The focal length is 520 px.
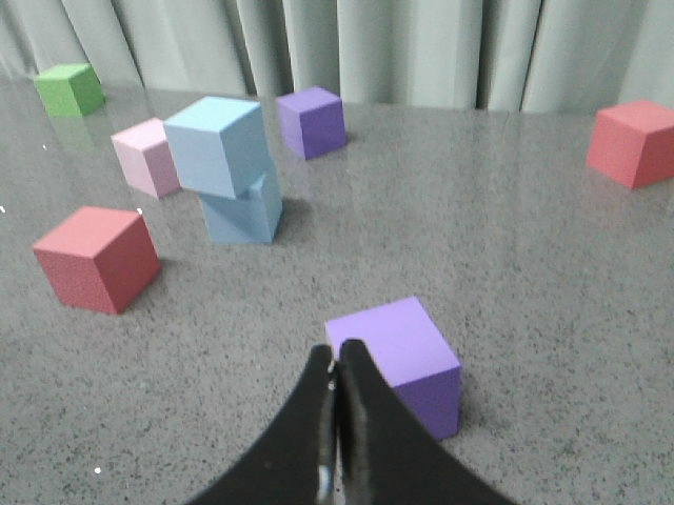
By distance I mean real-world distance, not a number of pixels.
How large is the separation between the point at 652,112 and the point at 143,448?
53.5cm

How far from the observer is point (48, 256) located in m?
0.41

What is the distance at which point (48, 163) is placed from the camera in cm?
68.0

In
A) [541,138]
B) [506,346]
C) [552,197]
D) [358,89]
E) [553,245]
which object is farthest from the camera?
[358,89]

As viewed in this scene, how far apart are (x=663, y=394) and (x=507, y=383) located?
9.3 cm

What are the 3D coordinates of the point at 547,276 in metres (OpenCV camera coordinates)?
(0.173, 0.029, 0.422)

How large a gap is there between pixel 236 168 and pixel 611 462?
33.3 centimetres

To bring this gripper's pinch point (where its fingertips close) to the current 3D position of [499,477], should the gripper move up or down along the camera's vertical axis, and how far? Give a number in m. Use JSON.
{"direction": "down", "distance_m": 0.100}

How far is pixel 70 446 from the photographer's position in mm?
331

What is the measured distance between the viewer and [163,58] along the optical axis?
85.5cm

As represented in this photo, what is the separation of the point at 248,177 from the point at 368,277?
0.14 metres

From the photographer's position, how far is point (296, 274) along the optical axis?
451 millimetres

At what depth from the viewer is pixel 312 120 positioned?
23.78 inches

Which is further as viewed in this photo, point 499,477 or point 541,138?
point 541,138

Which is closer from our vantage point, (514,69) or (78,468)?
(78,468)

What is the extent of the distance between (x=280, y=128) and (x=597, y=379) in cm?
50.5

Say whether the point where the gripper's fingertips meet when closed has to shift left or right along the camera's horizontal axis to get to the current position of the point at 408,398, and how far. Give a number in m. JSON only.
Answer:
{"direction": "right", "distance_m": 0.037}

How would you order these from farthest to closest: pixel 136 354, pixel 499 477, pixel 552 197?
pixel 552 197
pixel 136 354
pixel 499 477

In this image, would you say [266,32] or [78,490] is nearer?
[78,490]

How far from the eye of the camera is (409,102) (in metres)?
0.76

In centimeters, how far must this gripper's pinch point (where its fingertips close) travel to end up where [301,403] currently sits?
3.1

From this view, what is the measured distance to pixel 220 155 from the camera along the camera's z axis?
1.386ft

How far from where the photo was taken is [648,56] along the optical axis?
0.64m

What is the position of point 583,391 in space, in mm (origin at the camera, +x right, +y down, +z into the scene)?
(158, 96, 331)

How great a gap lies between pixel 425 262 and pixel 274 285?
0.13 m

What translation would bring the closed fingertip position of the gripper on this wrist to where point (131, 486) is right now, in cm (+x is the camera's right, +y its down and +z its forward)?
(-12.1, 11.2, 18.9)

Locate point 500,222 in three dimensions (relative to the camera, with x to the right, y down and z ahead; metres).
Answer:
(0.156, -0.017, 0.488)
